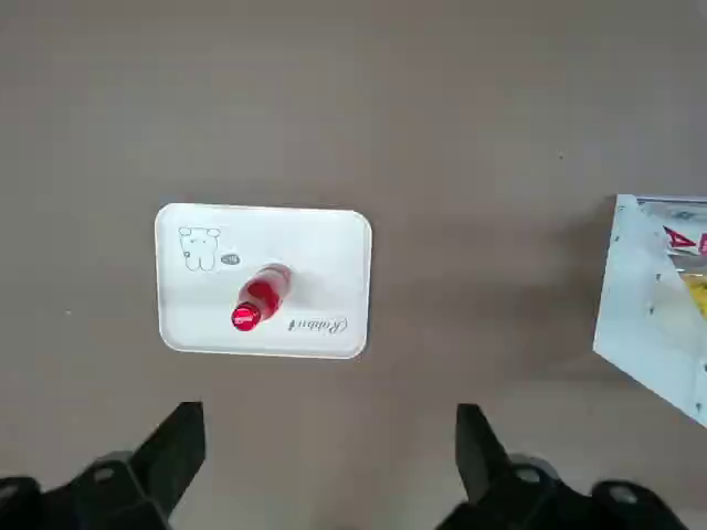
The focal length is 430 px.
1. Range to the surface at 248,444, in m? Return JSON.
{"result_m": 0.683}
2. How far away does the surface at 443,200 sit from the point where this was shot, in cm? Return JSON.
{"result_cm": 60.8}
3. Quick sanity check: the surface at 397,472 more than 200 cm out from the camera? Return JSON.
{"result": false}
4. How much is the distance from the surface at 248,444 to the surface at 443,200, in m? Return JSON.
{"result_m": 0.487}
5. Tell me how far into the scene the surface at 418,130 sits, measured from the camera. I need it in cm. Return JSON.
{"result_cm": 59.0}
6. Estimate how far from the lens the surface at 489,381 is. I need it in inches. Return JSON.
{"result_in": 26.0}
